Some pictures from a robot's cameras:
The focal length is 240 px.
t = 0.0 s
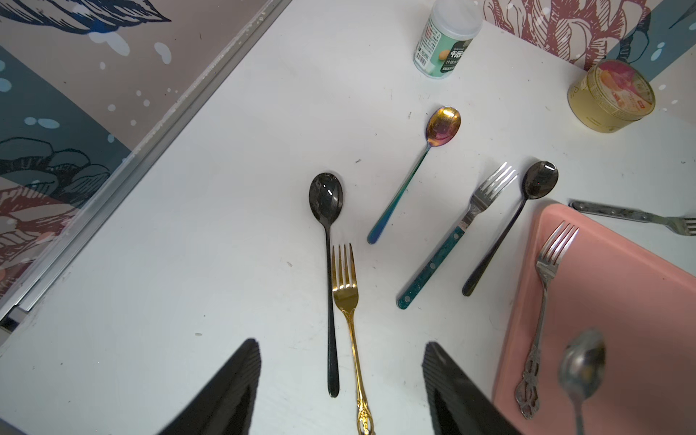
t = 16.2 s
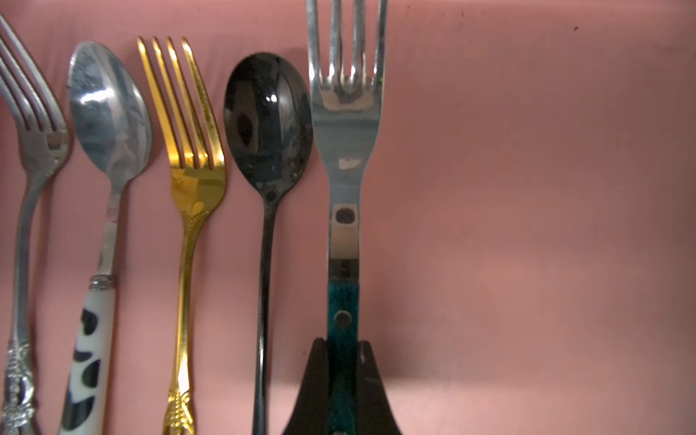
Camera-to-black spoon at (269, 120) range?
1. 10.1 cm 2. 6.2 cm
1.
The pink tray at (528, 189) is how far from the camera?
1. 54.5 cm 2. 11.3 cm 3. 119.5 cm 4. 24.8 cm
2.
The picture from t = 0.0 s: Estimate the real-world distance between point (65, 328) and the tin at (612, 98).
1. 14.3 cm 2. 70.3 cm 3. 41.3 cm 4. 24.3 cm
2.
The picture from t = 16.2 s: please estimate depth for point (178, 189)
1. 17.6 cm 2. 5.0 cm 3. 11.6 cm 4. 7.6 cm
3.
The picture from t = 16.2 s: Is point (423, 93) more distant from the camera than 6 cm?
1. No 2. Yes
2.
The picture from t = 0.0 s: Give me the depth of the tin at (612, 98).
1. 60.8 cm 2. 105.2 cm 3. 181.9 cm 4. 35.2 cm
4.
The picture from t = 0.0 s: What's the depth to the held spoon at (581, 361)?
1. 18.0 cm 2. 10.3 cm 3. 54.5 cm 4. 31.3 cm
1.
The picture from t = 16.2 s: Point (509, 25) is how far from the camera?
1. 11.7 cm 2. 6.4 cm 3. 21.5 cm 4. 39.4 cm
1.
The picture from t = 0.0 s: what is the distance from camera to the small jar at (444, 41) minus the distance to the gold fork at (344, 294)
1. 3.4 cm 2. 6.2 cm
2.
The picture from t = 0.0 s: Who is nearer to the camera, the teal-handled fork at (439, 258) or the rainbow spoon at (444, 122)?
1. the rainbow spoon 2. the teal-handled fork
2.
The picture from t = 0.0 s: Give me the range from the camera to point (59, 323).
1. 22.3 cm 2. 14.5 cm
1.
